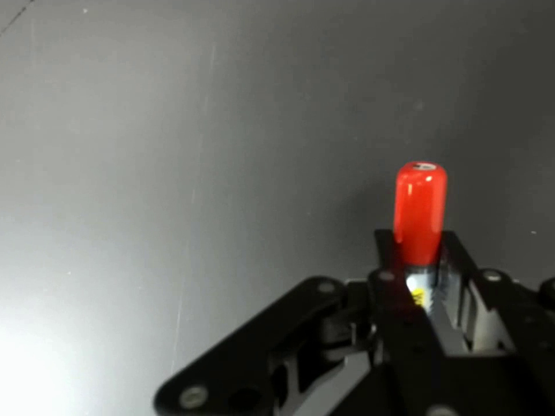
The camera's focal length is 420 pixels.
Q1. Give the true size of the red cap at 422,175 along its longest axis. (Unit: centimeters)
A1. about 4.0 centimeters

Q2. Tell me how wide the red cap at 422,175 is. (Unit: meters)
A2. about 0.018 meters

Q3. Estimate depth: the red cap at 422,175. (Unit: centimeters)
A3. about 15.7 centimeters

